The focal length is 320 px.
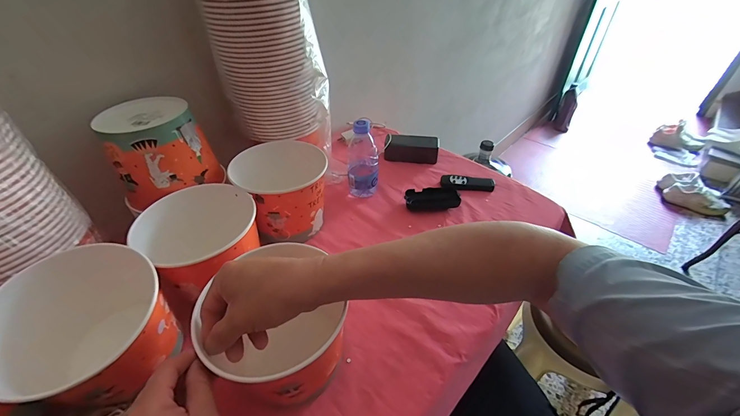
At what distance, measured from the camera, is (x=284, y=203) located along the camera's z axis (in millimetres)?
508

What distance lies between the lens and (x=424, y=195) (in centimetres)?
65.6

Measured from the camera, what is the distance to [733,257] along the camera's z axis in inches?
54.45

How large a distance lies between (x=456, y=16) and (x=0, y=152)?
121.4 centimetres

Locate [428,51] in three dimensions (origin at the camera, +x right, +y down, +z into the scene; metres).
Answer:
(0.233, -0.622, 1.258)

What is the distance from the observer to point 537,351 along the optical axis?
0.80 metres

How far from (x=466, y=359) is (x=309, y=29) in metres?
0.56

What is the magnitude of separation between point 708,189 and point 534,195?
1.63m

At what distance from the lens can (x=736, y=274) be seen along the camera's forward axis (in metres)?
1.32

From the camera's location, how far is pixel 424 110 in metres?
1.55

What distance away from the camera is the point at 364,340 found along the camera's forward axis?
1.474 feet

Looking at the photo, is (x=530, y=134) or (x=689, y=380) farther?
(x=530, y=134)

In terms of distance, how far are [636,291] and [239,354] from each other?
1.219 feet

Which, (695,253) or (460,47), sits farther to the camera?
(695,253)

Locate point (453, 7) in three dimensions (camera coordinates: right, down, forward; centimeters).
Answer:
(28.6, -68.3, 108.0)

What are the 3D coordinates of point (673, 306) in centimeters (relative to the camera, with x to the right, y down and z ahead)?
(22.7, 7.4, 23.7)

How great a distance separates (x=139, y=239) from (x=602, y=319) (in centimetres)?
51.8

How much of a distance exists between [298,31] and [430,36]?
0.85 metres

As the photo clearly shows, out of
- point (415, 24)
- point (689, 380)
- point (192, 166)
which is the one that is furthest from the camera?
point (415, 24)

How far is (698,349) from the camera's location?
216mm

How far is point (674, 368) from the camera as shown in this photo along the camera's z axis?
0.728 ft

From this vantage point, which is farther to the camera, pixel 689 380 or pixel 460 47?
pixel 460 47

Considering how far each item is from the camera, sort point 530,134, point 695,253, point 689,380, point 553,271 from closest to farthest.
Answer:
point 689,380
point 553,271
point 695,253
point 530,134
